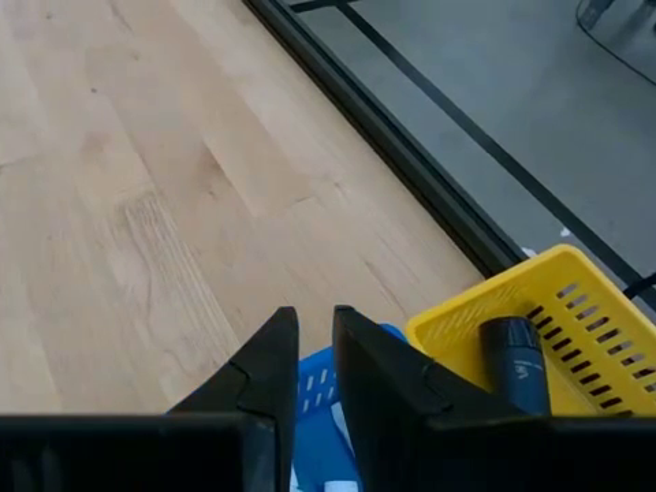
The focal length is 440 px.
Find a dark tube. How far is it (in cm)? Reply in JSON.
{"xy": [510, 358], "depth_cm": 21.9}
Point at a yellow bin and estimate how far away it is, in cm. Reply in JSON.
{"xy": [576, 308], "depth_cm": 22.8}
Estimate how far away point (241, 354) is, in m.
0.077
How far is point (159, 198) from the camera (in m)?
0.289
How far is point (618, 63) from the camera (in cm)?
195.4
